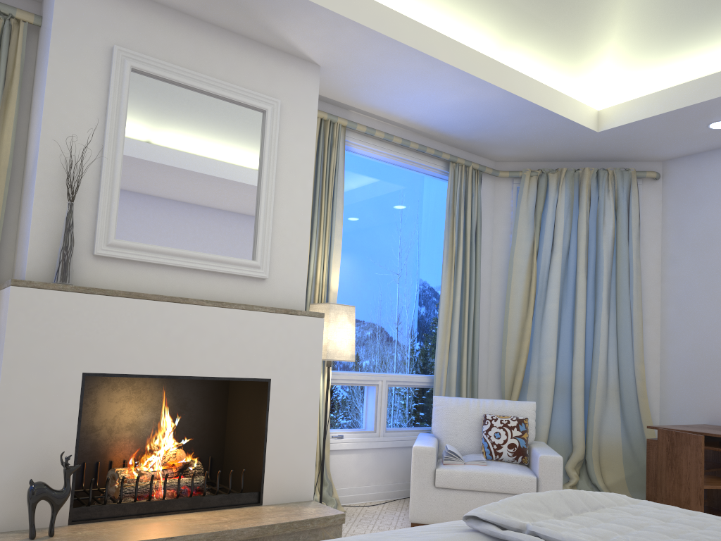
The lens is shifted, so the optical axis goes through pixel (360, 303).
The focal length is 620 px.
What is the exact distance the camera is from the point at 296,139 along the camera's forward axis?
3.33 m

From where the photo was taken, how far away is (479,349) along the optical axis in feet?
15.3

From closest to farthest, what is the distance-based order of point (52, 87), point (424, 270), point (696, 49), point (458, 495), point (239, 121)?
point (52, 87) → point (239, 121) → point (458, 495) → point (696, 49) → point (424, 270)

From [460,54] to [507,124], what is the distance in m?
0.85

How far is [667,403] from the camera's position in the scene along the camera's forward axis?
444 centimetres

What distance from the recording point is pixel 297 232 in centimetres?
331

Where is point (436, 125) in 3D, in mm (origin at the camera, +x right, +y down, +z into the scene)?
(514, -1204, 4196)

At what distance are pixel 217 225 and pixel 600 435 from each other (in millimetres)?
3069

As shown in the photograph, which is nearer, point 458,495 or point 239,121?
point 239,121

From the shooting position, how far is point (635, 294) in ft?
14.8

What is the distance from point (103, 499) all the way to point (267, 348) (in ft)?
3.27

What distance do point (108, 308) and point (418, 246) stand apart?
2.39 m

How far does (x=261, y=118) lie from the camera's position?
3202 mm

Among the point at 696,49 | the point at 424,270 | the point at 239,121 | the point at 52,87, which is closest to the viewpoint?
the point at 52,87

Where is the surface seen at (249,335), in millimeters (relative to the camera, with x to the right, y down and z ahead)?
(-536, 153, 3011)

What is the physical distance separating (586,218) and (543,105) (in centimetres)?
111

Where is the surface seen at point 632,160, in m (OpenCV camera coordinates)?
(2.03, -1.07, 4.66)

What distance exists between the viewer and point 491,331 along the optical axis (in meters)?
4.75

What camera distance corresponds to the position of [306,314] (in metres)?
3.21

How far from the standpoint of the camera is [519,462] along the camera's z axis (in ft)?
11.9

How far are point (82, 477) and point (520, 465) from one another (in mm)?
2329

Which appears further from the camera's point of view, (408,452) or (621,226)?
(621,226)
